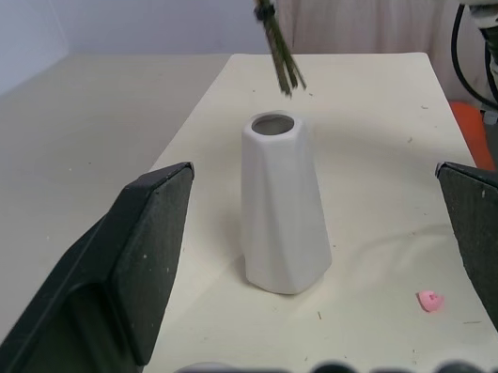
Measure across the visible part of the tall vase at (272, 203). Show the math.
Real span: about 6.1 cm
Opposite edges: (242, 208), (319, 197)
Apparent span = sqrt((319 - 242)^2 + (208 - 197)^2) = 78 px
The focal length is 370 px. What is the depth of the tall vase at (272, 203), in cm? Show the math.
Distance = focal length * real span / apparent span = 370 * 6.1 / 78 = 28.9 cm
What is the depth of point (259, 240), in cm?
27.8
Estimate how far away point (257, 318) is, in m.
0.29
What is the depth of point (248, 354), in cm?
26.5
